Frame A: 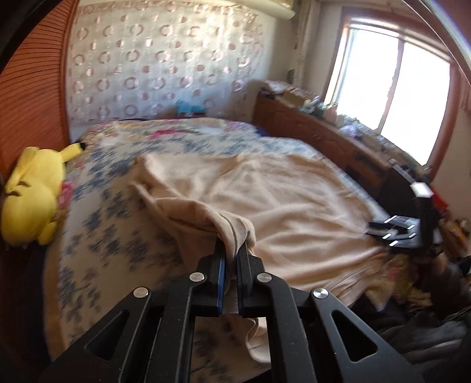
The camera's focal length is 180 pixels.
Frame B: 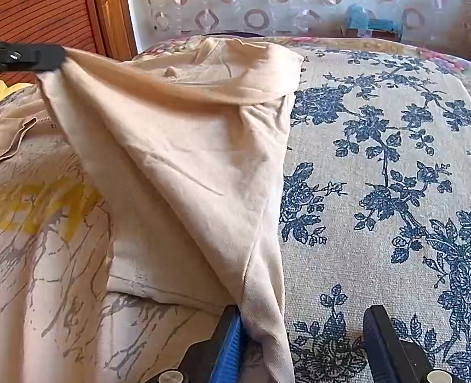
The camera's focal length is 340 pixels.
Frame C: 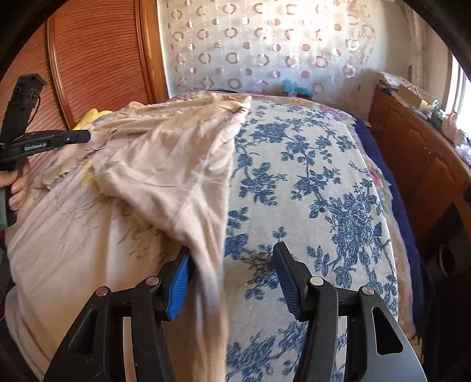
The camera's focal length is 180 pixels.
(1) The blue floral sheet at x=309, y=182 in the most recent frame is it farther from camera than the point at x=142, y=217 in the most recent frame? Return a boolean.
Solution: true
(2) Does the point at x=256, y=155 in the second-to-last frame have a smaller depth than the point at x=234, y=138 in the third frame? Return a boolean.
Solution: true
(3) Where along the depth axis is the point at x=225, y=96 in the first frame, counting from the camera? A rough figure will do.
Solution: 2.0 meters
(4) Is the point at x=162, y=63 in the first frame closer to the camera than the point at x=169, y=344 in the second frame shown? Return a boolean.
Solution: false
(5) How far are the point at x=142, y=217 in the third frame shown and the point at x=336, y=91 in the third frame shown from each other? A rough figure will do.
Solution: 2.1 meters
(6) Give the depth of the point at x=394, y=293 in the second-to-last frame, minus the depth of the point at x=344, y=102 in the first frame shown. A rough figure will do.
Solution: -1.4 meters
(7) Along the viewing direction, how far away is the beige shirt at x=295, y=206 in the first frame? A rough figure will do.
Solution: 0.3 meters
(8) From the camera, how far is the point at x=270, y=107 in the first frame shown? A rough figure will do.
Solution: 2.0 meters
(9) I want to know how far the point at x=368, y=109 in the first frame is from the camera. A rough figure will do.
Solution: 1.3 meters
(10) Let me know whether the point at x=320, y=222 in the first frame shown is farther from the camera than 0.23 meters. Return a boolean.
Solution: true
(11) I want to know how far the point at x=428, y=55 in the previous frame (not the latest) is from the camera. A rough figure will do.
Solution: 1.1 meters
